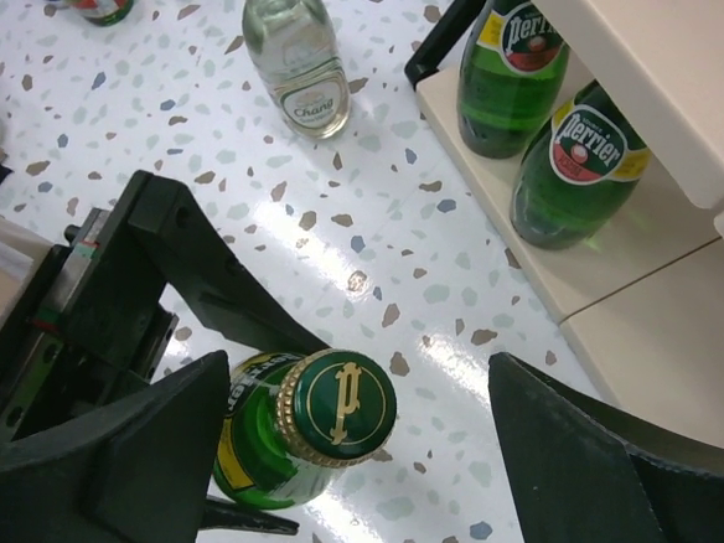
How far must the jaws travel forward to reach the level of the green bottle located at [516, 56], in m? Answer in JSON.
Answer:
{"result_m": 0.208}
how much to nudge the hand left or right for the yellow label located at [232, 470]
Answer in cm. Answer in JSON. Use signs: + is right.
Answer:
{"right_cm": -4.4}
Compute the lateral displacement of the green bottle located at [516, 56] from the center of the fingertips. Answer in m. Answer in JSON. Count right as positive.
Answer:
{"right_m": 0.090}
